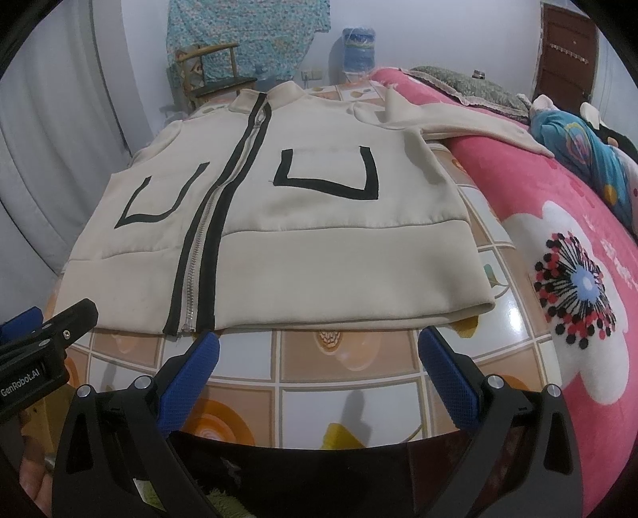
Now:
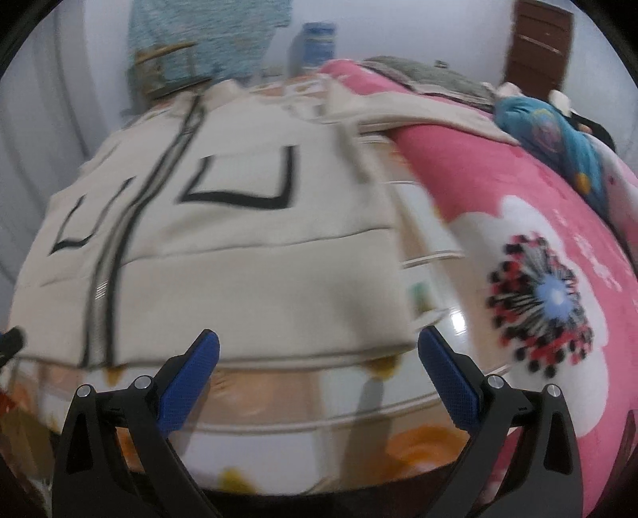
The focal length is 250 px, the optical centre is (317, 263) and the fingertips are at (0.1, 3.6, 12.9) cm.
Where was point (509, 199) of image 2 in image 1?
[548, 203]
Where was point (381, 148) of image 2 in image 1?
[442, 155]
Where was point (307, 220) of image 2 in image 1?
[393, 209]
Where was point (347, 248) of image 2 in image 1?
[433, 234]
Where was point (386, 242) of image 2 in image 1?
[465, 230]
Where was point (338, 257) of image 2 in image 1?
[427, 239]
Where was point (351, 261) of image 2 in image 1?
[437, 243]
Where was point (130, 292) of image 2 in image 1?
[231, 260]
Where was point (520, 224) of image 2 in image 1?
[558, 224]
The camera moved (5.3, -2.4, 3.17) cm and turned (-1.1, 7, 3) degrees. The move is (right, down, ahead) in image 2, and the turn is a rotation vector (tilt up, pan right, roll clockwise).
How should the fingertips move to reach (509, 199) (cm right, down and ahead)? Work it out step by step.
In image 1: (548, 203)
Lens distortion: too large to triangulate
Depth ≈ 20.5 cm
Right of the camera ≈ 21.0 cm
Down from the camera ≈ -7.0 cm
Offset = (right, down, depth) - fingertips = (21.0, -7.0, 20.5) - (0.1, 3.6, 12.9) = (20.9, -10.6, 7.6) cm
If I closed now, would that point be between the fingertips? no
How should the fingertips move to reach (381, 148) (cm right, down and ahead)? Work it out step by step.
In image 1: (442, 155)
Lens distortion: too large to triangulate
Depth ≈ 29.6 cm
Right of the camera ≈ 8.4 cm
Down from the camera ≈ -15.2 cm
Offset = (right, down, depth) - fingertips = (8.4, -15.2, 29.6) - (0.1, 3.6, 12.9) = (8.3, -18.8, 16.7) cm
If I closed now, would that point be between the fingertips? no
